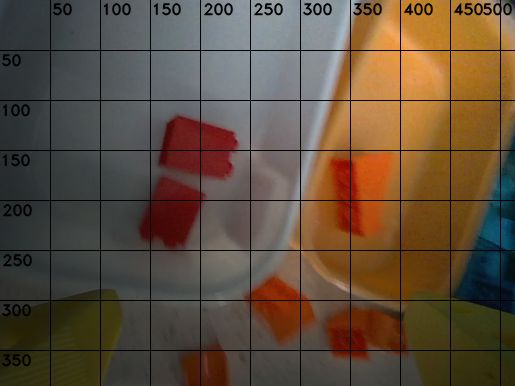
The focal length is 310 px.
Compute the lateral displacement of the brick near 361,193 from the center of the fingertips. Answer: 7.6 centimeters right
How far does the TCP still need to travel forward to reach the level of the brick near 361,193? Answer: about 14.8 centimeters
